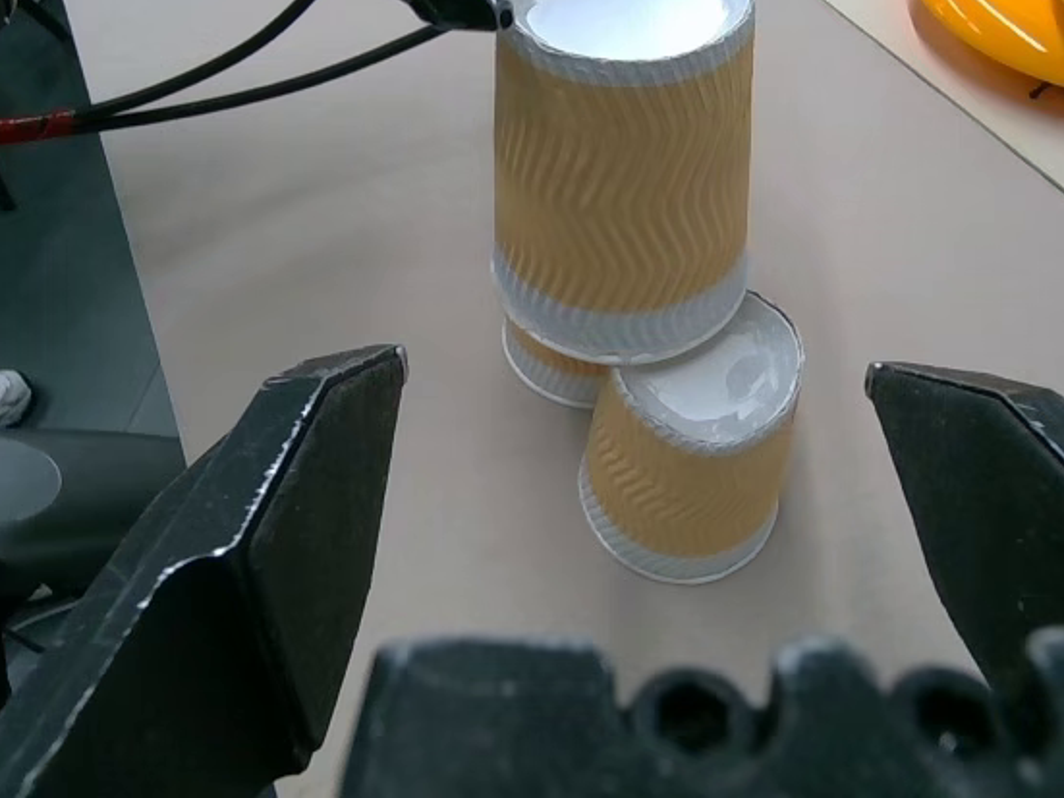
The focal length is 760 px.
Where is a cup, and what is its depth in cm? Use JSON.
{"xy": [624, 55], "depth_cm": 14.7}
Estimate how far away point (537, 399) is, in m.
0.29
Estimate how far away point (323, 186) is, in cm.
36.0
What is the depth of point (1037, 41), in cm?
36.9
